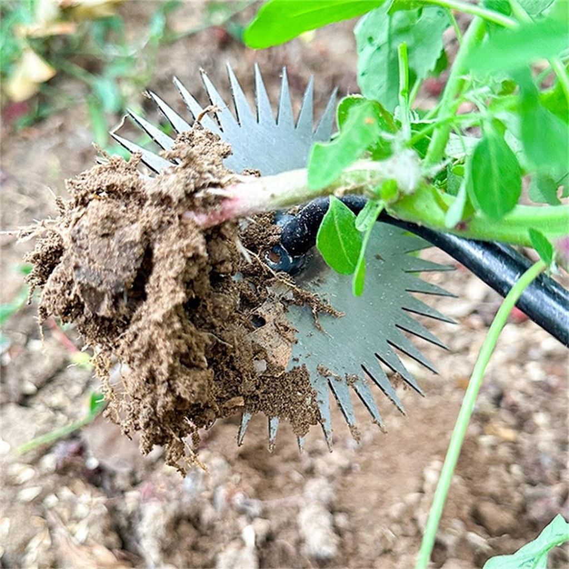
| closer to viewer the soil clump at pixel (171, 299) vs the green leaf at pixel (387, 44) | soil clump |
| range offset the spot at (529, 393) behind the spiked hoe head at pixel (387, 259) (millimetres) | 101 |
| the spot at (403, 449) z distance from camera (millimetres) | 416 |
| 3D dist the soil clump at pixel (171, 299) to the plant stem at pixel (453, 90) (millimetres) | 88 |
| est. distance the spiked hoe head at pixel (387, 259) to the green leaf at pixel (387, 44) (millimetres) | 69 |
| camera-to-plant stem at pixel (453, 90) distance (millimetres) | 264 |
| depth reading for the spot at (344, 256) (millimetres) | 280 |
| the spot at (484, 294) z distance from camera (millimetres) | 485 |
